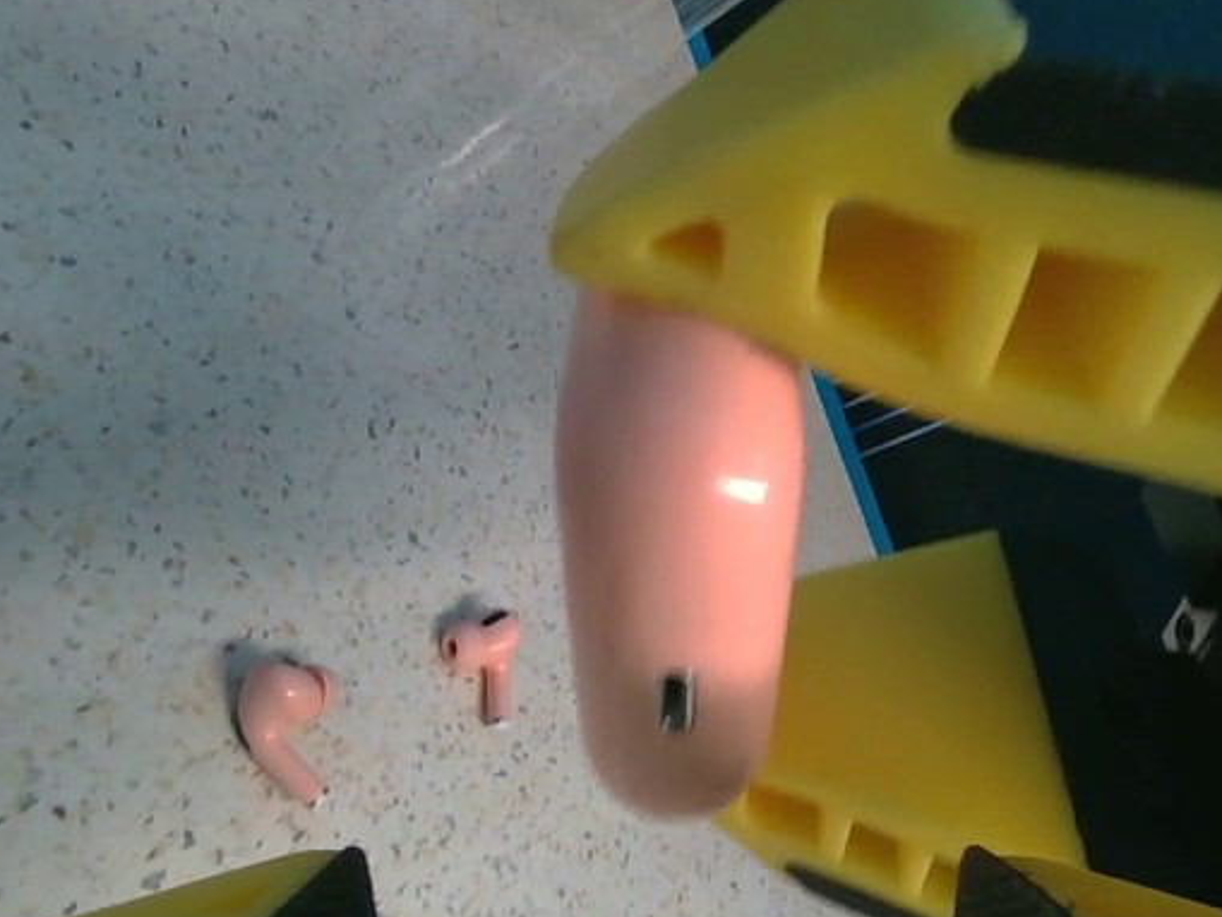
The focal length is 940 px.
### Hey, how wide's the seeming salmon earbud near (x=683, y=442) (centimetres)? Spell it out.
Two centimetres

